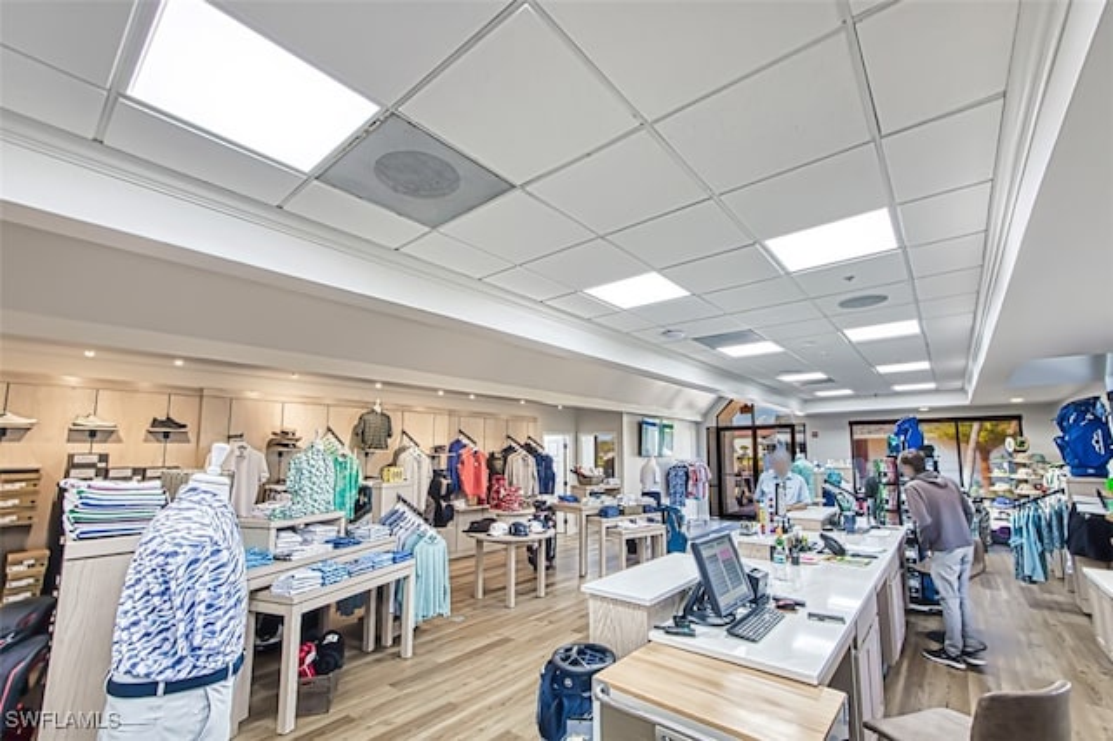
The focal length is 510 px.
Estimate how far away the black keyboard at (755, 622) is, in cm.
208.2
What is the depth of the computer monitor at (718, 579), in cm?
222.3
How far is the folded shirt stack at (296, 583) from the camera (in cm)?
323.4
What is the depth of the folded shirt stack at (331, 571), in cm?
352.1
